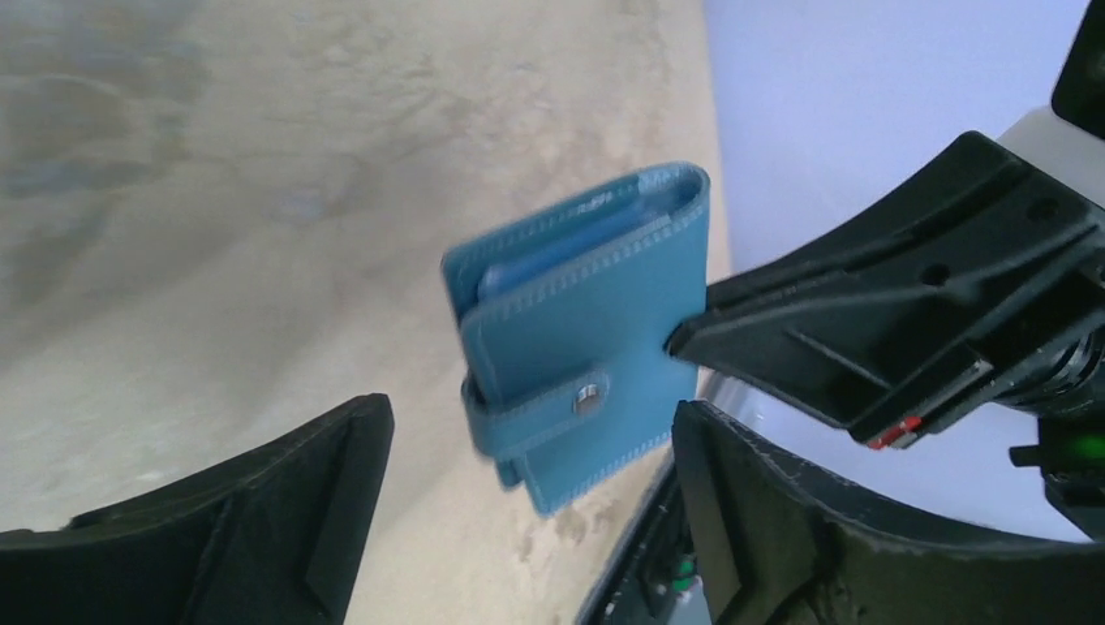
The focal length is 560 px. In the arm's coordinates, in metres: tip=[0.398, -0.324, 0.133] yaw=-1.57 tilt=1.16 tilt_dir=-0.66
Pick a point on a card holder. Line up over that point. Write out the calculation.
Card holder: pixel (587, 339)
Where the gripper would land: (518, 407)
Offset right in the image ≈ 0.014 m
Offset up in the image ≈ 0.018 m
Image right, in the arm's axes = (cos(yaw), sin(yaw)) = (cos(-1.57), sin(-1.57)) = (0.001, -1.000)
Image up, in the arm's axes = (-sin(yaw), cos(yaw)) = (1.000, 0.001)
Move = offset right · image right + offset up · image up = 0.014 · (0.001, -1.000) + 0.018 · (1.000, 0.001) = (0.018, -0.014) m
Goal = tip + move = (0.398, -0.324) + (0.018, -0.014) = (0.416, -0.338) m
Length of the move = √(0.018² + (-0.014)²) = 0.023 m
Lined up before the move (within 0.02 m)? 0.023 ≥ 0.02, so no
